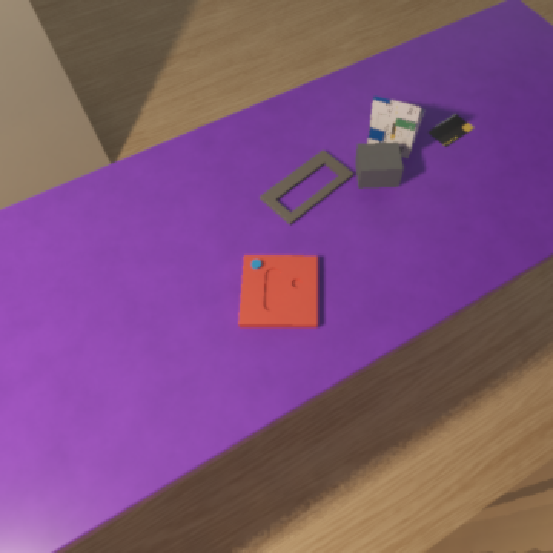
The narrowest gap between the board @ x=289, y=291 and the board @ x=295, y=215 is 0.073 meters.
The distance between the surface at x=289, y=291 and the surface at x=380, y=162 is 0.303 meters.
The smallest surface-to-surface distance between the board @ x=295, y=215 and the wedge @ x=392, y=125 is 0.074 meters.
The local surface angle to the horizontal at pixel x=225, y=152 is 0°.
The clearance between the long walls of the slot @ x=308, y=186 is 0.043 meters.
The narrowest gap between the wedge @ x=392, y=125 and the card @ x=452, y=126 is 0.021 meters.
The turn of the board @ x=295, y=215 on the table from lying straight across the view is 42°.
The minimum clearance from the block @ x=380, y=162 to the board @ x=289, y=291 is 0.180 meters.
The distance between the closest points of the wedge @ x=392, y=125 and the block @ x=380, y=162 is 0.016 meters.
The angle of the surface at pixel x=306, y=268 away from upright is 90°.
